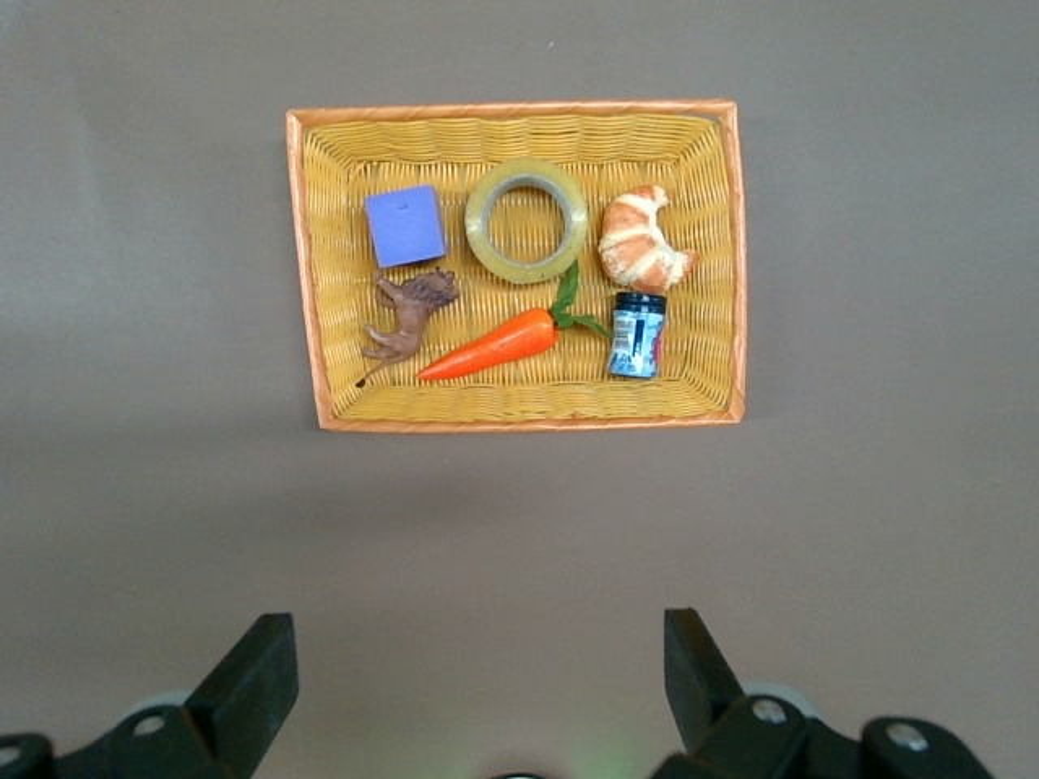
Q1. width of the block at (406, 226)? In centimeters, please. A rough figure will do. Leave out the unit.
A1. 6

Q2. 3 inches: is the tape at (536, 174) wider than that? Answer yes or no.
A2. yes

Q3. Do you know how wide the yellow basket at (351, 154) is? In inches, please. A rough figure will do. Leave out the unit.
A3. 15

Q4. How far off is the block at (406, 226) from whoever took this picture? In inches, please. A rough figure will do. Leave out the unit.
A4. 22

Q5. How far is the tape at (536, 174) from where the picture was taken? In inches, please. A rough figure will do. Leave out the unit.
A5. 22

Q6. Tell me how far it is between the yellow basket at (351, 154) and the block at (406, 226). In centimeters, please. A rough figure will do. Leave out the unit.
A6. 8

